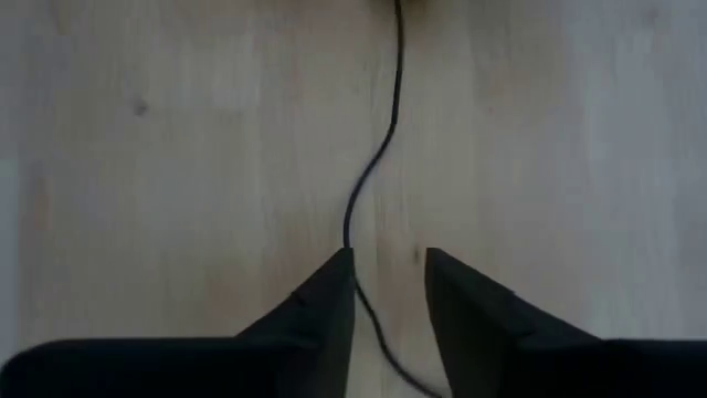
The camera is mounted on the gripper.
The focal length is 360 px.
- need distance the surface at (x=430, y=101) to the surface at (x=185, y=17)
- 4.0 inches
- So how far away from us is the surface at (x=497, y=323) in this picture?
- 2.5 inches
- How far from the camera would you say the surface at (x=430, y=101) is?
- 5.8 inches
- Give me the depth of the surface at (x=155, y=140).
- 5.3 inches
